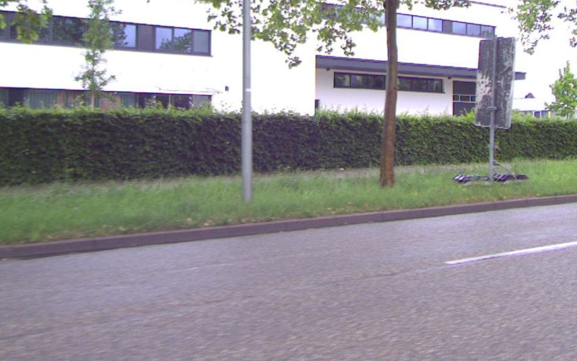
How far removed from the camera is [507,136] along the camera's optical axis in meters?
22.2

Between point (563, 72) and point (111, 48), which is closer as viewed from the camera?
point (111, 48)

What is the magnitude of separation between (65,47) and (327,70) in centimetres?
1492

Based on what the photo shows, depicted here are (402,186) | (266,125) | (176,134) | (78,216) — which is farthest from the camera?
(266,125)

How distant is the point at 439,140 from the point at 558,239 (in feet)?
41.1

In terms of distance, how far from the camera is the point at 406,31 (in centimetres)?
3846

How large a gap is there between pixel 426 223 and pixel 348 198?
195cm

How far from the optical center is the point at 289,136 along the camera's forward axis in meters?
17.2

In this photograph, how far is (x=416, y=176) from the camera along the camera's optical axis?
550 inches

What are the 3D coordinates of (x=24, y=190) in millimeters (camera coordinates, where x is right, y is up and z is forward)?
(-4679, -166, 10734)

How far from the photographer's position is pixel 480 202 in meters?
12.3

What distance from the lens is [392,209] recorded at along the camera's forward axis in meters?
11.0

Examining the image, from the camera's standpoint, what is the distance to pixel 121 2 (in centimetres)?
2893

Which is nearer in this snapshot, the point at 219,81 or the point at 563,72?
the point at 219,81

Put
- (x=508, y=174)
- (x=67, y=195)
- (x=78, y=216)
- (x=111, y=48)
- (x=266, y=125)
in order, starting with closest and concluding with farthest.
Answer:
(x=78, y=216) < (x=67, y=195) < (x=508, y=174) < (x=266, y=125) < (x=111, y=48)

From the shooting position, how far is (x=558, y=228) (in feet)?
30.1

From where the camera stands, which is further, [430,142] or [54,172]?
[430,142]

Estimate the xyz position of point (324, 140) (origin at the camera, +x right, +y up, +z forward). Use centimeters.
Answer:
(106, 115, 1786)

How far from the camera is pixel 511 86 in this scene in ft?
44.8

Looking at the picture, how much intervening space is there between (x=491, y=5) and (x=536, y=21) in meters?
23.3

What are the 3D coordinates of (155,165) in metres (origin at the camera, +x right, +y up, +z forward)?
(-3.32, 0.37, 15.03)

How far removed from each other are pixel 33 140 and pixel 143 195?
4628mm

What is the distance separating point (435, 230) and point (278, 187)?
3.23 metres
